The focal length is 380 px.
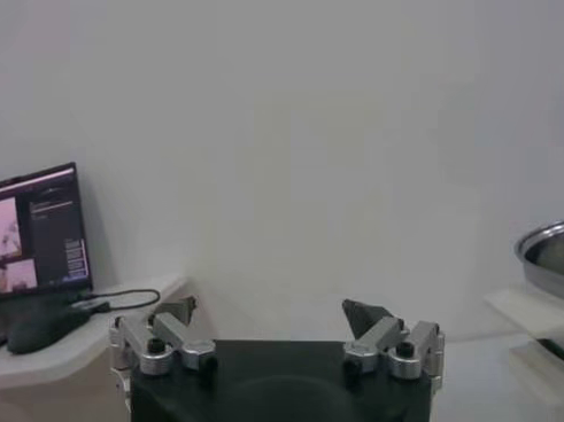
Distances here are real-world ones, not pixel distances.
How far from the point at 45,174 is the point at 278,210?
0.473 meters

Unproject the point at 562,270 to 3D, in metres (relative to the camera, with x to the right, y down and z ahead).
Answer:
(0.310, 0.066, 0.438)

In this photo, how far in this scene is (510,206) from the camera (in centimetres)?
64.4

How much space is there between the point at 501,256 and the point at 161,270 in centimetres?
61.1

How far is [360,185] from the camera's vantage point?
672mm

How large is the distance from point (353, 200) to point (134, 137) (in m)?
0.433

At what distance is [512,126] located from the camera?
2.080ft

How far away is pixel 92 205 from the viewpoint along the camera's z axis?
2.440 feet

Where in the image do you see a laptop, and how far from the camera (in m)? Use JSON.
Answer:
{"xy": [7, 248], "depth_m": 0.734}

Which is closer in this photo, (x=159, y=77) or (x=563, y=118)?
(x=563, y=118)

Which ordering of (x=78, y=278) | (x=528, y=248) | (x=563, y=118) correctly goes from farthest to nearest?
(x=78, y=278) > (x=563, y=118) > (x=528, y=248)

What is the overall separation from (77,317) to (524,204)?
71.1cm

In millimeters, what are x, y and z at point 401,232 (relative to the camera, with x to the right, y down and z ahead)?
(205, 37, 669)

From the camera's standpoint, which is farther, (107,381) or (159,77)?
(107,381)

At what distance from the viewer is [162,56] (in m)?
0.702

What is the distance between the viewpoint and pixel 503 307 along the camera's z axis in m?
0.333

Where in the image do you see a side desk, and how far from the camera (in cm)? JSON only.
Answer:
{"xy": [59, 357], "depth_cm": 40.6}

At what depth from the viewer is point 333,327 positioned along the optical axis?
698mm

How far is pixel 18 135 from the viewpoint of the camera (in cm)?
75.4
